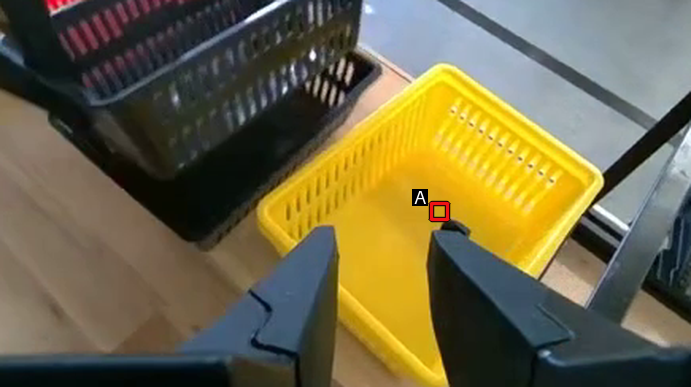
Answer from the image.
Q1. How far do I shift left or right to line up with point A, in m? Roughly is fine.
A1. 0.05 meters right or so.

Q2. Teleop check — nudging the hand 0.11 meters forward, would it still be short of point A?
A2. Yes.

